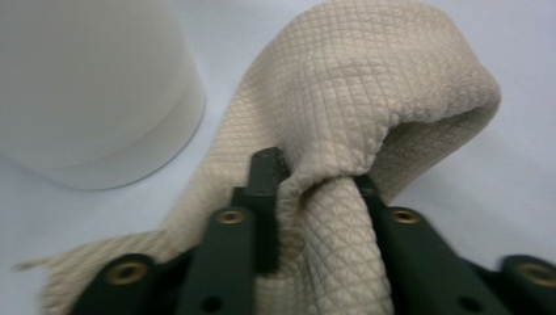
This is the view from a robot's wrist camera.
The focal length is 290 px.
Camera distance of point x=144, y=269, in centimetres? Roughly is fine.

roughly 6 centimetres

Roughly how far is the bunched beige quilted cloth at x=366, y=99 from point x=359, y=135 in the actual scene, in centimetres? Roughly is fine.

roughly 1 centimetre

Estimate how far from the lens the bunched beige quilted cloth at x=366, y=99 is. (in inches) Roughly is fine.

roughly 3 inches

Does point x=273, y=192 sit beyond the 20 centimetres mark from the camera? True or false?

false

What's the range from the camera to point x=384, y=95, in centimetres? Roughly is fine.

roughly 8 centimetres

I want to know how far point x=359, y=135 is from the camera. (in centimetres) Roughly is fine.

roughly 8 centimetres

